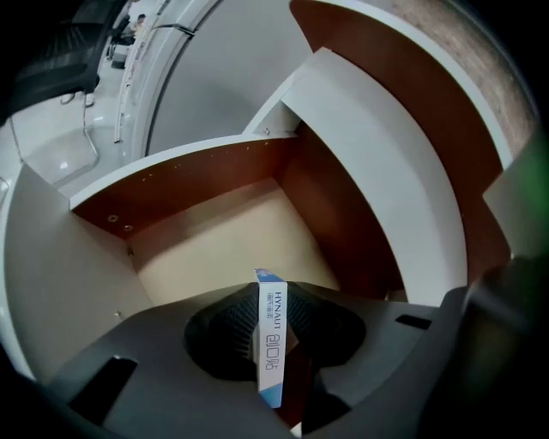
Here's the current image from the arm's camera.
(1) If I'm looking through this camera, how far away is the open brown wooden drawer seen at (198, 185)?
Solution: Approx. 144 millimeters.
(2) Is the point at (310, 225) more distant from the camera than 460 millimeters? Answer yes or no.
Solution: No.
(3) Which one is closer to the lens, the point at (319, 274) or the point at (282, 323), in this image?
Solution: The point at (282, 323).
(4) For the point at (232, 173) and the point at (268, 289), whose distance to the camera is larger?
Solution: The point at (232, 173).
